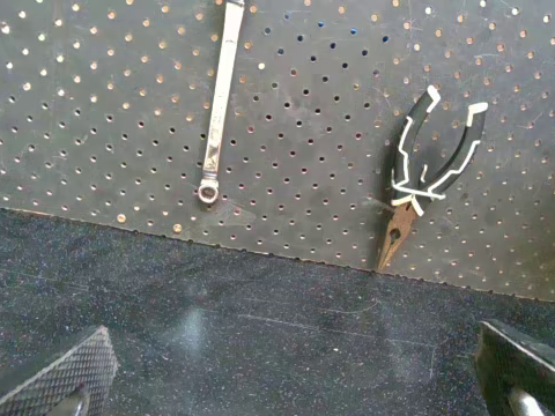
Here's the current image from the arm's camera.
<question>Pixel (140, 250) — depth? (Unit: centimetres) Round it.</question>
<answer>34 centimetres</answer>
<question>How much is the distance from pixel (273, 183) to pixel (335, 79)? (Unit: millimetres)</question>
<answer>102 millimetres</answer>
